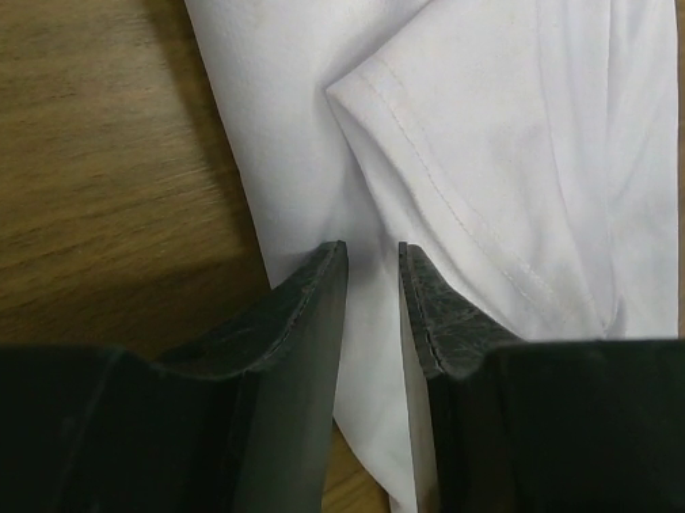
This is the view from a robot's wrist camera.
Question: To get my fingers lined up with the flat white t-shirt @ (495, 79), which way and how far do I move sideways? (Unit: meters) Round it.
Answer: 0.04 m to the right

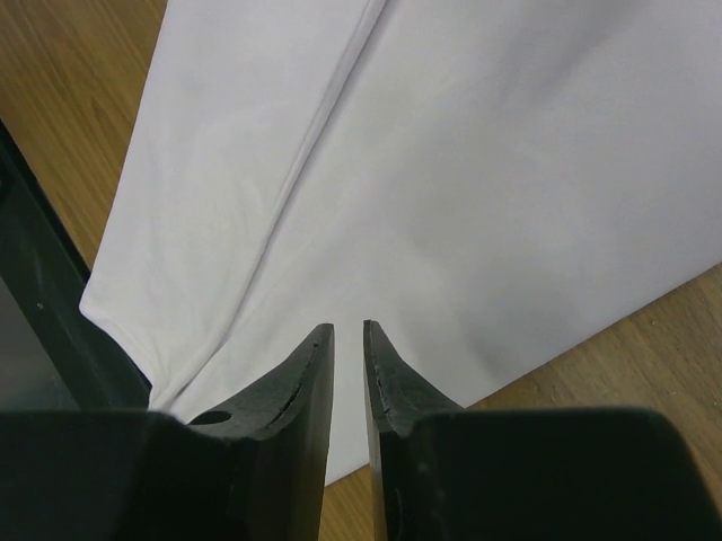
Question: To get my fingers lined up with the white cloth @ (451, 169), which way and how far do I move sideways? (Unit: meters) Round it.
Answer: 0.04 m to the right

